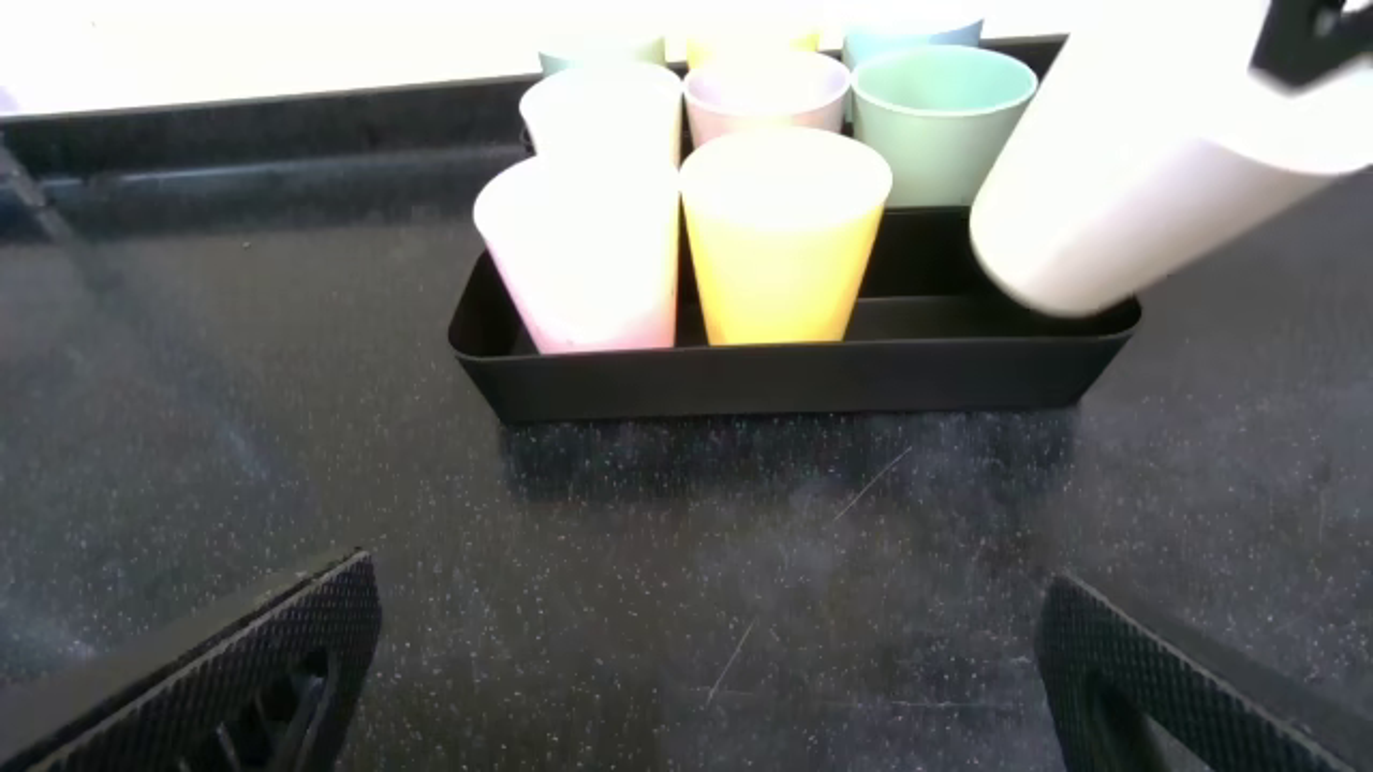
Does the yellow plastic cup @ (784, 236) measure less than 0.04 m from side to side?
nope
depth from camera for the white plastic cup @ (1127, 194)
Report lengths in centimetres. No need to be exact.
20 cm
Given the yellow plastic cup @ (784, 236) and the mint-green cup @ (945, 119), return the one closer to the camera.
the yellow plastic cup
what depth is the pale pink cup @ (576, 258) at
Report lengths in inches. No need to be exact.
9 in
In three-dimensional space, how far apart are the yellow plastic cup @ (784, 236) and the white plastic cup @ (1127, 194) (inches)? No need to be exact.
4 in
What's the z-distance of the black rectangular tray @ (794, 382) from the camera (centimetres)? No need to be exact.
27 cm
